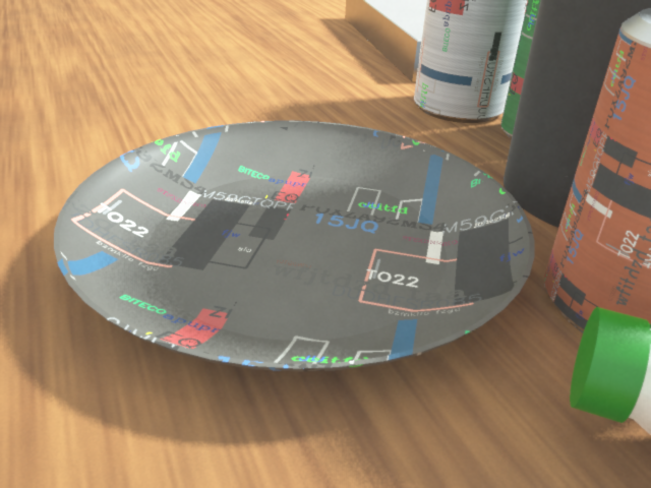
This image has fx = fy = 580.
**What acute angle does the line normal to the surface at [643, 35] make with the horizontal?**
44°

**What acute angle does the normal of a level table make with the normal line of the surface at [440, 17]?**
90°

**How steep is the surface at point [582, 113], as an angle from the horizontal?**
89°

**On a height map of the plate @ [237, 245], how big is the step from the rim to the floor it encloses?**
19 mm

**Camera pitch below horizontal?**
33°

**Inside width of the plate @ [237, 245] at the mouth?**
195 mm

